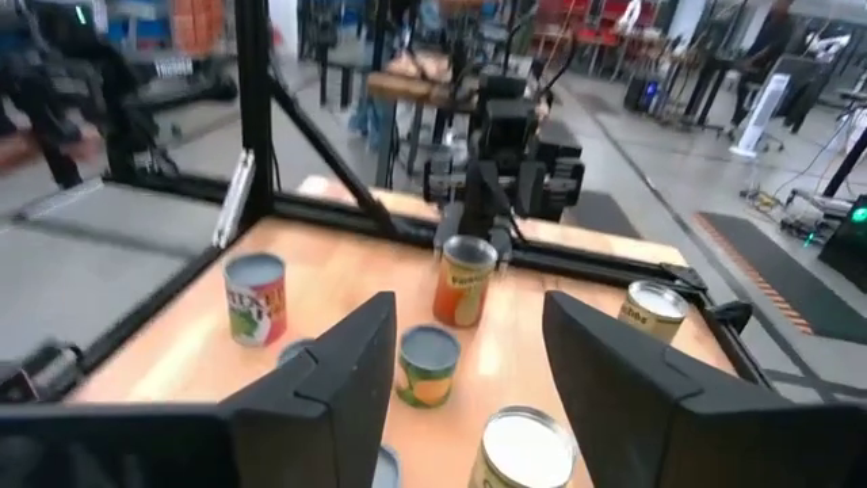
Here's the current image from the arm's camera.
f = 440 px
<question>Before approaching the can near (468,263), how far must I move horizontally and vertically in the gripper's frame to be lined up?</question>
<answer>2.8cm to the right and 14.8cm down</answer>
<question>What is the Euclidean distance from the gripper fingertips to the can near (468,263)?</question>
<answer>40.9cm</answer>
